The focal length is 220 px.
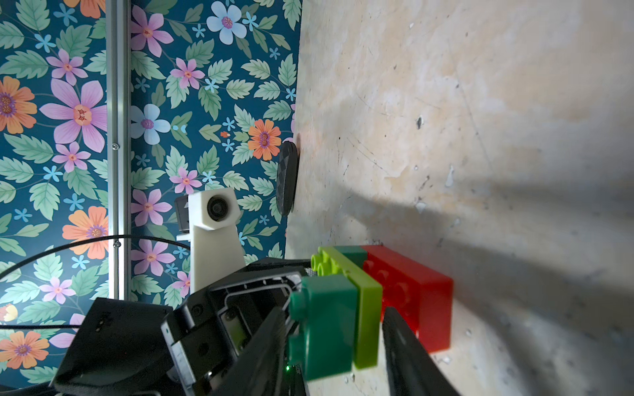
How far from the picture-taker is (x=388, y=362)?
0.09 metres

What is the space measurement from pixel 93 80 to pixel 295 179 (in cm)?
49.5

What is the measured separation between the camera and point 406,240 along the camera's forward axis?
13.3 centimetres

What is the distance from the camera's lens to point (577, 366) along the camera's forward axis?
0.06 meters

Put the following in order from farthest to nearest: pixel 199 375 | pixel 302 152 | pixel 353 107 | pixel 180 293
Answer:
1. pixel 180 293
2. pixel 302 152
3. pixel 353 107
4. pixel 199 375

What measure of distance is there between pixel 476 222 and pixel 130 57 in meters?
0.72

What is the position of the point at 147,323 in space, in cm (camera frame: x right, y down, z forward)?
(-14.4, 9.8, 17.7)

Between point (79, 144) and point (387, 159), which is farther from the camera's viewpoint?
point (79, 144)

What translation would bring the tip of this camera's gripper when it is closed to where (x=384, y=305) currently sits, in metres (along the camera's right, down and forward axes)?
(0.028, 0.002, 0.015)

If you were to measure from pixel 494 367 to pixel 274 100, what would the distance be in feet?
2.11

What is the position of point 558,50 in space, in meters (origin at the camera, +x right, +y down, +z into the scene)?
(0.073, -0.042, 0.070)

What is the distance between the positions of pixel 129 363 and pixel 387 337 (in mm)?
200

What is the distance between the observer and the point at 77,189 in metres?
0.51

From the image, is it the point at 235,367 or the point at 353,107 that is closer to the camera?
the point at 235,367

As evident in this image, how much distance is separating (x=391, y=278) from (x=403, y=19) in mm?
155

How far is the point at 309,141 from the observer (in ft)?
1.26

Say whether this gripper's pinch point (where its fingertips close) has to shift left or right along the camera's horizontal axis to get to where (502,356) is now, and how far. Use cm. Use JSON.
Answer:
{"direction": "right", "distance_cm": 6.3}

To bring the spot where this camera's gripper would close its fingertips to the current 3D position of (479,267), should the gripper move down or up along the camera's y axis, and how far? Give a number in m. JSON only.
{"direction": "up", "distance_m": 0.022}

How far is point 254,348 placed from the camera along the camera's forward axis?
70 mm

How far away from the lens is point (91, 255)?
0.54 metres

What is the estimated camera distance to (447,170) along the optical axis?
10.9cm

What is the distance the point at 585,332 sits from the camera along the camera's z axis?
0.06 metres

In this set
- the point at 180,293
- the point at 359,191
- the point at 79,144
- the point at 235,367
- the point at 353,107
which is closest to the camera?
the point at 235,367

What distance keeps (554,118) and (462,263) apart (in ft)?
0.19

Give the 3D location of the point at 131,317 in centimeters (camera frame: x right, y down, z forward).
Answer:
(-15.4, 9.1, 17.4)

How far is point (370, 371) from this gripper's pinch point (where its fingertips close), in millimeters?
104

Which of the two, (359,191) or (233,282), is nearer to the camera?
(233,282)
